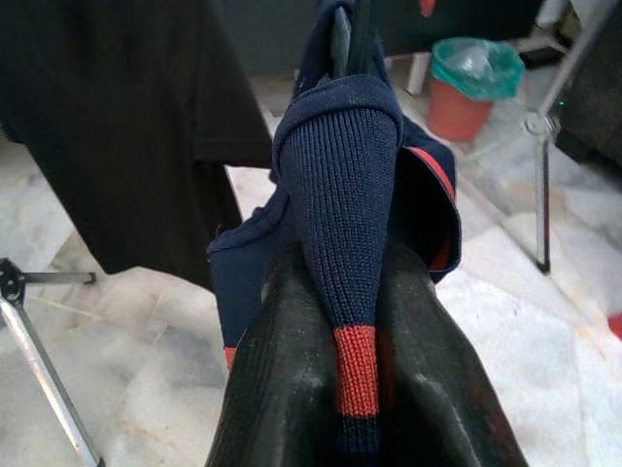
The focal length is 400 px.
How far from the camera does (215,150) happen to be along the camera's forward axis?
0.390m

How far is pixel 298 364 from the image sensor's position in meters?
0.056

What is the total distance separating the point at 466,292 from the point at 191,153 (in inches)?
29.40

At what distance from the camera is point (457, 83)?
1.148 meters

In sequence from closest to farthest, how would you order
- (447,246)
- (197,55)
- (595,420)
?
(447,246) → (197,55) → (595,420)

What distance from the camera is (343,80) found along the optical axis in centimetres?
7.8

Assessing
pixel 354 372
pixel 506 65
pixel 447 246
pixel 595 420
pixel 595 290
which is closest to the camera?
pixel 354 372

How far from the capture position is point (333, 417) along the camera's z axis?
56 mm

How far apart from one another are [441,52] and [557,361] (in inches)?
37.64

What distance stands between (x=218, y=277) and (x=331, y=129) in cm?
9.3

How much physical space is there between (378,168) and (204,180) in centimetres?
39.9

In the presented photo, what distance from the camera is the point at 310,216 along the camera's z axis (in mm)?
72

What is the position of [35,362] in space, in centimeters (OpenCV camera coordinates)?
(-42.5, 19.8, 59.2)

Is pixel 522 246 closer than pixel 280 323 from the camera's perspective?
No

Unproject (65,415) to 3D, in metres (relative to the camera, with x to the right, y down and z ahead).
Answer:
(-0.400, 0.294, 0.624)

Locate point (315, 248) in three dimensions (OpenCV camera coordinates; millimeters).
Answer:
(0, 3, 69)

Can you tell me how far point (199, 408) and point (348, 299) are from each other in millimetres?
786

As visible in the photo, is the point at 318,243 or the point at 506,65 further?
the point at 506,65

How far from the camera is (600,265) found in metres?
1.000

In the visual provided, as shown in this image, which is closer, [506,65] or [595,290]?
[595,290]

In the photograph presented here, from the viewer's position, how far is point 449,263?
0.334 feet

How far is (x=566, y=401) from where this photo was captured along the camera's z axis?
0.778m
